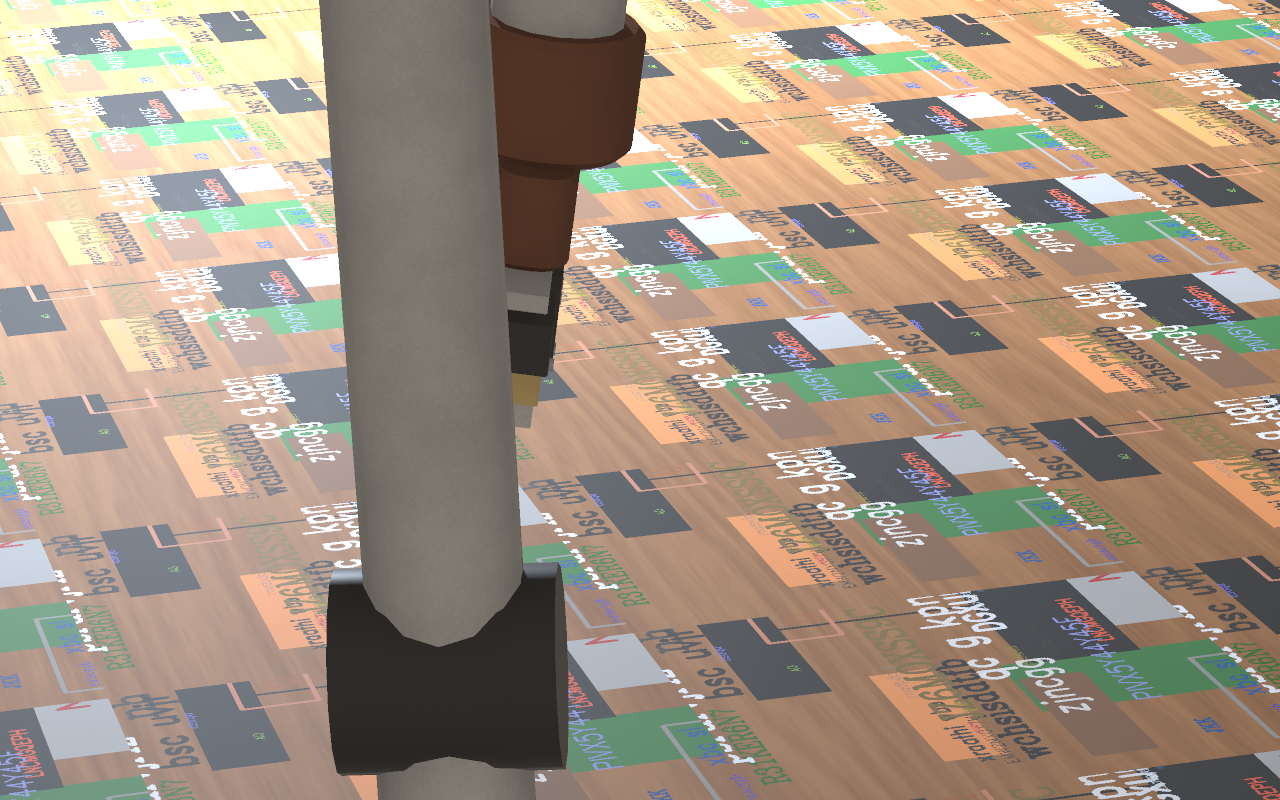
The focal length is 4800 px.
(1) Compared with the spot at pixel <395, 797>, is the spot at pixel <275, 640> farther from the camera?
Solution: yes
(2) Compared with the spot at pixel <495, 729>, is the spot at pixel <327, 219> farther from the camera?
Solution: yes
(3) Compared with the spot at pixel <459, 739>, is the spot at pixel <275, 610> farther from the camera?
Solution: yes
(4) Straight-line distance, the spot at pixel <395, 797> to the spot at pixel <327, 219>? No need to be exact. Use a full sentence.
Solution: The spot at pixel <327, 219> lies at a distance from the spot at pixel <395, 797> of about 106 centimeters.
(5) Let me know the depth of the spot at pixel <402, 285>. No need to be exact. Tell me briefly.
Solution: The spot at pixel <402, 285> sits 127 centimeters from the camera.
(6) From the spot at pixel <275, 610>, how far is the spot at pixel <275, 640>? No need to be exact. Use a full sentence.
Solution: Measured in 3D, the distance from the spot at pixel <275, 610> to the spot at pixel <275, 640> is 3 centimeters.
